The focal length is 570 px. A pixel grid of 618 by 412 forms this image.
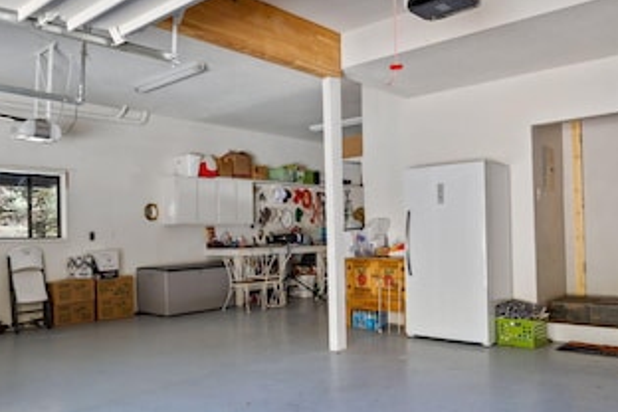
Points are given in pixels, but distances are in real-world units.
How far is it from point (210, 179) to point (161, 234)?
125 cm

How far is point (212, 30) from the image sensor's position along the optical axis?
4.60 m

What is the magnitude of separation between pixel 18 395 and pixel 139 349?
6.05 ft

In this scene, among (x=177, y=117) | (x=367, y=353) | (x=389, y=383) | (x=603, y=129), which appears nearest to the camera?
(x=389, y=383)

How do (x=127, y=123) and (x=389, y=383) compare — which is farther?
(x=127, y=123)

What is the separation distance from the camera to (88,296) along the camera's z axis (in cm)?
749

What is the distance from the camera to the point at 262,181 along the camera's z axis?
10326mm

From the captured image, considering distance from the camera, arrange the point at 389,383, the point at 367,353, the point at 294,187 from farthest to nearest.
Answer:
the point at 294,187 → the point at 367,353 → the point at 389,383

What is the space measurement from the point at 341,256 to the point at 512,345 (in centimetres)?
196

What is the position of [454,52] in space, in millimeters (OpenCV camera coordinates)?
(1278, -1416, 5795)

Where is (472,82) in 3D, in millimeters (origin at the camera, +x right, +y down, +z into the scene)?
(1726, -1361, 6958)

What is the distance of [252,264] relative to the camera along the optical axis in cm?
969

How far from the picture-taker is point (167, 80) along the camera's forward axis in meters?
6.10

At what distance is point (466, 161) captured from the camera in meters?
6.39

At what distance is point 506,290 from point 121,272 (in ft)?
17.1

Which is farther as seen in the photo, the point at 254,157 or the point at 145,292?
the point at 254,157

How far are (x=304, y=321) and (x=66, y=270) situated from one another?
3438mm

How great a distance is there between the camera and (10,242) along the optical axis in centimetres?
694

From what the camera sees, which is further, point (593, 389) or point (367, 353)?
point (367, 353)

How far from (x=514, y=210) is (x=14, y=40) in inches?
216

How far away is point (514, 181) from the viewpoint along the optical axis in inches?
268

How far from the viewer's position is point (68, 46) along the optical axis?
16.8 feet

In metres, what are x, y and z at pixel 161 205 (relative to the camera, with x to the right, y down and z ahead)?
(-2.44, -0.02, 8.96)
